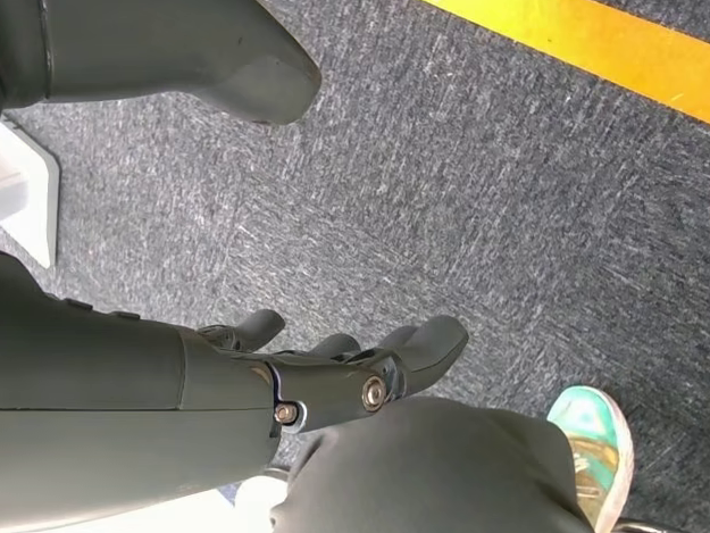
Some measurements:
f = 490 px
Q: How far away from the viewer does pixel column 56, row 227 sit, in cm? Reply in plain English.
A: From the lens, pixel column 56, row 227 is about 109.2 cm away.
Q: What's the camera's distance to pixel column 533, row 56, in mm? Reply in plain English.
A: The distance between the lens and pixel column 533, row 56 is 552 mm.
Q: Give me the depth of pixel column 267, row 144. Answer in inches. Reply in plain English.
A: The camera sees pixel column 267, row 144 at a depth of 29.8 in.
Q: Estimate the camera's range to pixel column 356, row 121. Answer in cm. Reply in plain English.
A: The depth of pixel column 356, row 121 is 67.5 cm.
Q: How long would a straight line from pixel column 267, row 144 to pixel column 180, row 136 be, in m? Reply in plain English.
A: Straight-line distance, pixel column 267, row 144 to pixel column 180, row 136: 0.189 m.
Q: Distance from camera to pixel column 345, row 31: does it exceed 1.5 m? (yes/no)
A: No.
